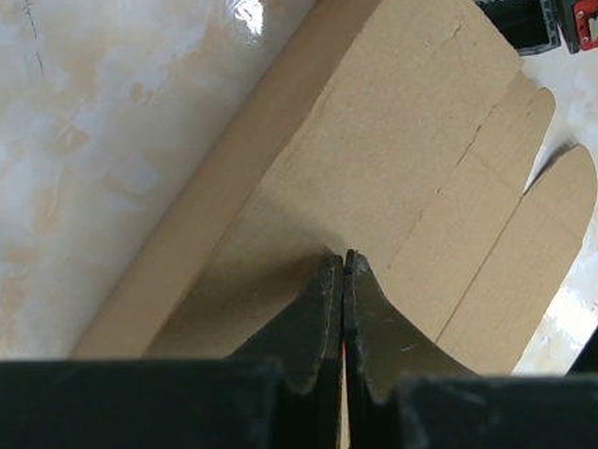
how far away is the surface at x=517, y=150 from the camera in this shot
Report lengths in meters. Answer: about 0.264 m
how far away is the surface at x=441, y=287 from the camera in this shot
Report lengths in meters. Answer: about 0.264 m
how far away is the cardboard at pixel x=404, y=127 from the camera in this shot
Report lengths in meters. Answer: about 0.151 m
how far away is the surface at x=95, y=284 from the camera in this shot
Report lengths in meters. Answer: about 0.216 m
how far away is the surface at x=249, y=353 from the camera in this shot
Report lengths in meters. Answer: about 0.085 m
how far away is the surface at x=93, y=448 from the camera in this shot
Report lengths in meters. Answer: about 0.033 m
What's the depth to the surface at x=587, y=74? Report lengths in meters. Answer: about 0.275 m
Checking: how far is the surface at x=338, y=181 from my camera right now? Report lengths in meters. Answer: about 0.146 m
